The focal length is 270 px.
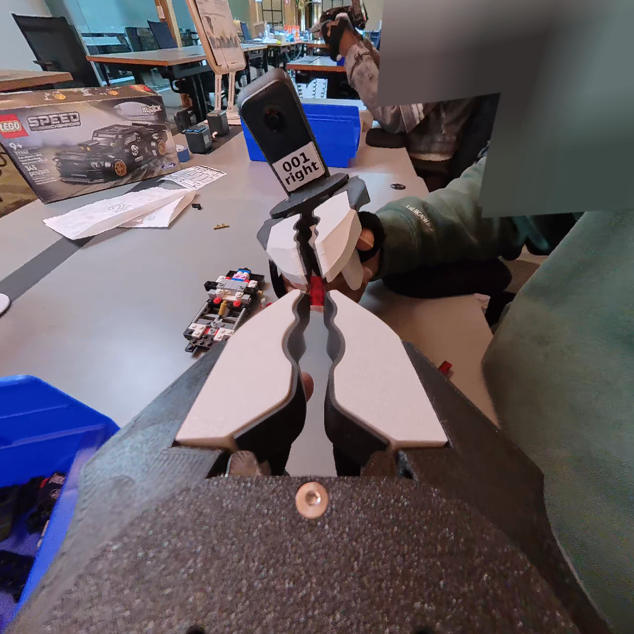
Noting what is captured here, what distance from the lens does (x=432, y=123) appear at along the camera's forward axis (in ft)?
2.88

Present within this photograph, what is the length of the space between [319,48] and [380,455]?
3983mm

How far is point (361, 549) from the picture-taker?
1.69 inches

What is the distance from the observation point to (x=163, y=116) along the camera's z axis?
20.91 inches

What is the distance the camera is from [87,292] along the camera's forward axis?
13.03 inches

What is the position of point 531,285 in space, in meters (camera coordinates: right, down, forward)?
(0.198, -0.029, 0.246)

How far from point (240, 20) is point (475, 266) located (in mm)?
7187

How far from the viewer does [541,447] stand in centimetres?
19.0

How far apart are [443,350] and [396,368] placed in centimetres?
22.6

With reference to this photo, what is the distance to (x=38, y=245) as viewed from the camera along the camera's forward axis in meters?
0.40

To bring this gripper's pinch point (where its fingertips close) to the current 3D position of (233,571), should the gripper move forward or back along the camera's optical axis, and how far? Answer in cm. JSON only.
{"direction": "back", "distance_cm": 10.3}

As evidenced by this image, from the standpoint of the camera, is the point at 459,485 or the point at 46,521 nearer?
the point at 459,485

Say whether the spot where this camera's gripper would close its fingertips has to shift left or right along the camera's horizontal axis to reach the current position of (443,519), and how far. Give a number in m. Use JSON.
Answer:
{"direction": "right", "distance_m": 0.023}

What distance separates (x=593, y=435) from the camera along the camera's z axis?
0.17 meters

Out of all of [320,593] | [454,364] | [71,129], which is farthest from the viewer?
[71,129]

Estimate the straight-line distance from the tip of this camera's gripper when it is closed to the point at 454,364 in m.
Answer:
0.20

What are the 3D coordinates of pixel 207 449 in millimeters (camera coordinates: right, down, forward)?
(-25, 30, 61)

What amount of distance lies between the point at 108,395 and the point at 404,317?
30.7cm

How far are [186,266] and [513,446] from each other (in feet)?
1.30

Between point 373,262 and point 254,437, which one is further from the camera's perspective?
point 373,262

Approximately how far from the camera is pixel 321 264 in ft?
0.46

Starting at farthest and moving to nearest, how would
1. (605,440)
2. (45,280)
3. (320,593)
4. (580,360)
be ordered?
1. (45,280)
2. (580,360)
3. (605,440)
4. (320,593)

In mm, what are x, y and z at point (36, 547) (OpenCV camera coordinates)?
(-176, 145, 167)

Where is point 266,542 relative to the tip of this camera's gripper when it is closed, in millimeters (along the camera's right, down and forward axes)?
(-7, 46, -100)

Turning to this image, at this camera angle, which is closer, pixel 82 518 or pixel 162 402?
pixel 82 518

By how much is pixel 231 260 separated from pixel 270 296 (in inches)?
3.98

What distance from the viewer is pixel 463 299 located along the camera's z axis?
33.6 centimetres
